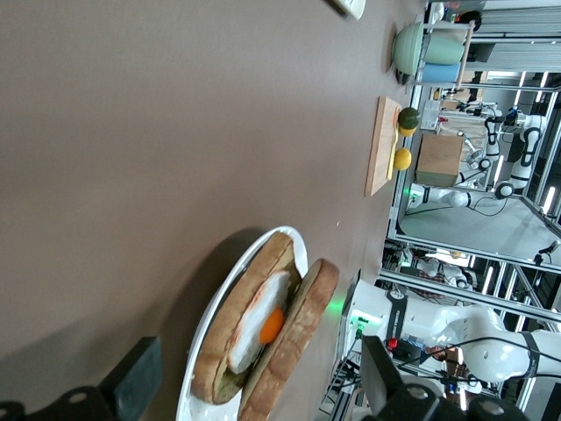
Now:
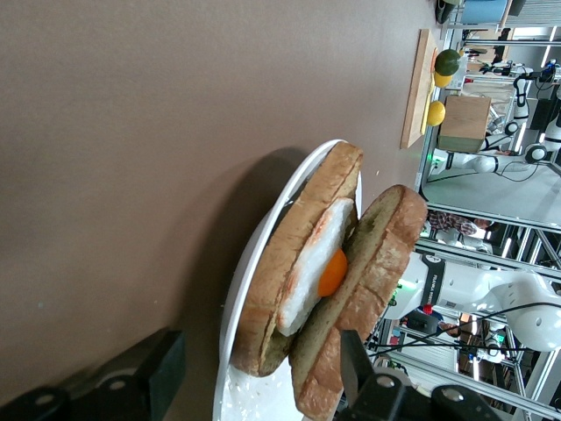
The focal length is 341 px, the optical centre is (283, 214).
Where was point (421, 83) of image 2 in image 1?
[382, 140]
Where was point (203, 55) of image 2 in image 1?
[176, 195]
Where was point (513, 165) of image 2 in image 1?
[484, 200]
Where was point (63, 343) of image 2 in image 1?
[83, 382]
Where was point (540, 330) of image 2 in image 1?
[488, 362]
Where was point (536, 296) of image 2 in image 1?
[486, 331]
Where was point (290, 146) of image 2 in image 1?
[247, 226]
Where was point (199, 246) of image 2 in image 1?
[171, 312]
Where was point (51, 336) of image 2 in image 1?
[78, 378]
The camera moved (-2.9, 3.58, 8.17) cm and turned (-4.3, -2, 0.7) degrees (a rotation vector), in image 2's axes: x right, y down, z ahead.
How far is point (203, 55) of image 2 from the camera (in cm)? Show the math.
Same point in image 1: (176, 195)
Lens distortion: small
With the camera's turn undone = (176, 195) rotated by (4.3, 2, -0.7) degrees = (188, 171)
Disparity in y = 171 - 55 = 116 px
Pixels from centre = 171 - 214 = -43 px
Depth = (focal length × move down - pixels from centre × move ahead) / disparity = (341 × 3.58 - (-43) × 8.17) / 116 = (1220.78 - (-351.31)) / 116 = 1572.09 / 116 = 13.6 cm
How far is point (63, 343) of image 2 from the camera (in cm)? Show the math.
Same point in image 1: (83, 382)
Lens distortion: small
With the camera's turn undone = (83, 382) rotated by (4.3, 2, -0.7) degrees = (107, 351)
Disparity in x = 107 - 63 = 44 px
Pixels from centre = 107 - 283 = -176 px
Depth = (focal length × move right - pixels from centre × move ahead) / disparity = (341 × (-2.9) - (-176) × 8.17) / 44 = (-988.9 - (-1437.92)) / 44 = 449.02 / 44 = 10.2 cm
